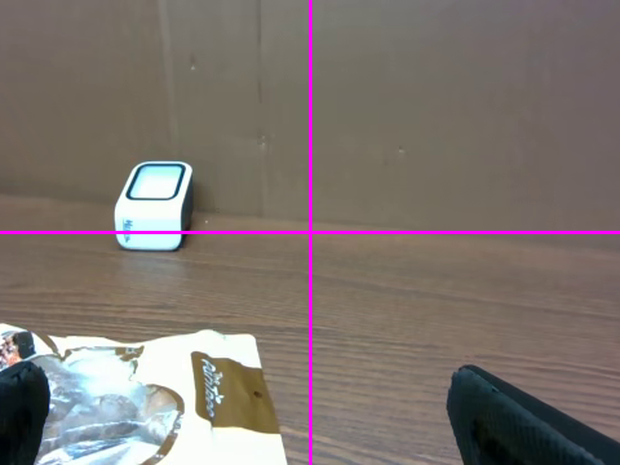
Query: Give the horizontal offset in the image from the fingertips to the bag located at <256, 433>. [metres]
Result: 0.003 meters to the right
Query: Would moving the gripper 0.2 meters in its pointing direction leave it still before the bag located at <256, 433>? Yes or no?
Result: No
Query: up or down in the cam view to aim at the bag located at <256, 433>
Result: Down
